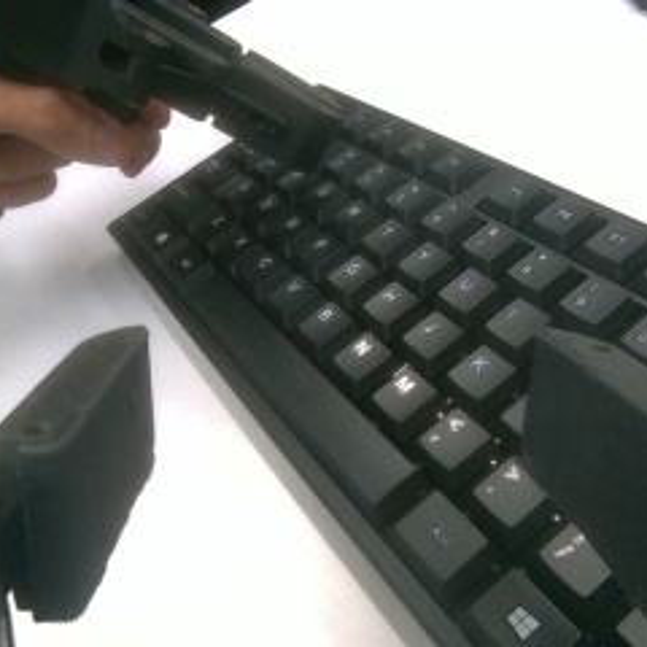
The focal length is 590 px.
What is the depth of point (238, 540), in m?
0.17
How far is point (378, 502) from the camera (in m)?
0.14
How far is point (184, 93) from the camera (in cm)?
18.7
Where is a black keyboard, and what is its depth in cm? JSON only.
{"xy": [362, 279], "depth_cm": 19.3}
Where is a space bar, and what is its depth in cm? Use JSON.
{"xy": [376, 475], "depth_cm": 15.0}
